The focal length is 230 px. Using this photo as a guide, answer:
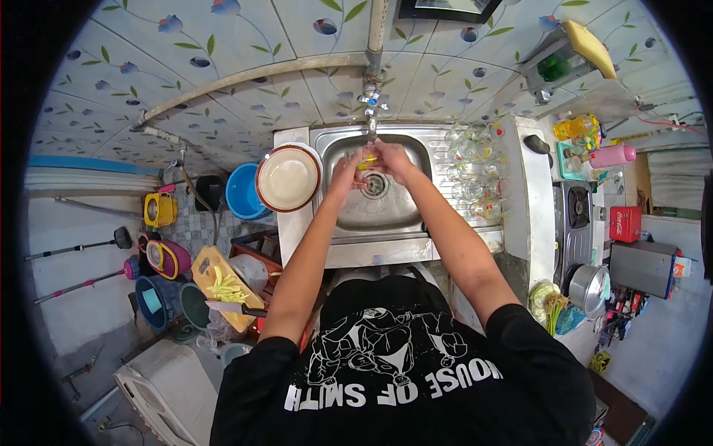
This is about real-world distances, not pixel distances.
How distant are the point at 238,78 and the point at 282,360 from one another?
49.8 centimetres

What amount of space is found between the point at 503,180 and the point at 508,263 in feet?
1.016

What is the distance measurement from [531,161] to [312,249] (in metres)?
0.702

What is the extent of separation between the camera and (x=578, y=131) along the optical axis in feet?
2.345

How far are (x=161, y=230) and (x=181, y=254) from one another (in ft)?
1.129

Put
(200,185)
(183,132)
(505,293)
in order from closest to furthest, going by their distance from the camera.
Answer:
(505,293), (183,132), (200,185)

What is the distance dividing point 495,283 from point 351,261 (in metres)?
0.526

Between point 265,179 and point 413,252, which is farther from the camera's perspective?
point 413,252

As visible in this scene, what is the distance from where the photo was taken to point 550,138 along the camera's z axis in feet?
2.875

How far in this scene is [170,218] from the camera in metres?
1.265

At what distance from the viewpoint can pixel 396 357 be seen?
11.01 inches

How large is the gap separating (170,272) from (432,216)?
1735 millimetres

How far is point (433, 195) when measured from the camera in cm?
42.7

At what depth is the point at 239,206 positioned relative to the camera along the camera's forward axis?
1.193 metres

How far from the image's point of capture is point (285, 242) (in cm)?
74.1

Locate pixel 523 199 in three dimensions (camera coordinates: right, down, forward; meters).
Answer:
(0.495, -0.087, 0.615)

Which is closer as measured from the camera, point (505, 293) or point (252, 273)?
point (505, 293)

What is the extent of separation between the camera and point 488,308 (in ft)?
0.915

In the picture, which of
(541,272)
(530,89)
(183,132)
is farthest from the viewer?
(541,272)

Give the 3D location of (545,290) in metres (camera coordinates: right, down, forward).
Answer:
(0.572, 0.211, 0.561)

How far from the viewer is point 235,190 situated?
116.0 cm

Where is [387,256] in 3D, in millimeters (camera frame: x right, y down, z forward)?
(56, 100, 756)
